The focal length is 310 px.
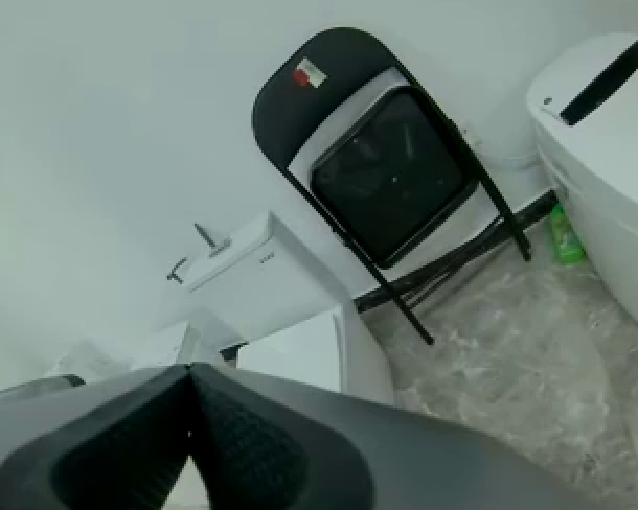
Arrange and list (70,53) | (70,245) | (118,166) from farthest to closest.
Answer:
(70,245) > (118,166) > (70,53)

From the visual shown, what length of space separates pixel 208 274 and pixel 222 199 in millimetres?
364

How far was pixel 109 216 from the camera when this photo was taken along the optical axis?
1.20 m

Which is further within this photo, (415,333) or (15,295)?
(15,295)

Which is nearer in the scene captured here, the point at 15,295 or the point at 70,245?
the point at 70,245

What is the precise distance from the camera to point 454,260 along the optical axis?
1336 mm

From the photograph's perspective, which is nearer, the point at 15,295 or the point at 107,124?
the point at 107,124

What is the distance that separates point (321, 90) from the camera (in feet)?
2.79

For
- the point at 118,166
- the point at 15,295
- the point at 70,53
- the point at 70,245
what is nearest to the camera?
the point at 70,53

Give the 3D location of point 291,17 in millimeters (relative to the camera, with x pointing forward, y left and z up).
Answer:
(791, 27, 680)

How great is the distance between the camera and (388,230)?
1082 millimetres

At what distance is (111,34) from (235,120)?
1.768 feet

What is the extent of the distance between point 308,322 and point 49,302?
1.91 metres

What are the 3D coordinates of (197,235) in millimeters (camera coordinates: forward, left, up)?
(1269, 502, 78)

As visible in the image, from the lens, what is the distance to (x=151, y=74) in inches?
33.39

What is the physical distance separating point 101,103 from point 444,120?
1174mm

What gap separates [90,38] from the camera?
735mm

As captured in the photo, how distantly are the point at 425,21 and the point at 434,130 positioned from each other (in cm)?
31.6

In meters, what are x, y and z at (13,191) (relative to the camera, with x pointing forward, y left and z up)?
(1.086, 1.539, 0.300)

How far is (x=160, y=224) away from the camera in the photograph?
1.24 m

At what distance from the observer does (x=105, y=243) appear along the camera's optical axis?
1305 mm

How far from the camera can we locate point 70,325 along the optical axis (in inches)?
70.35

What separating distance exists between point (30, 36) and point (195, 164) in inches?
34.36
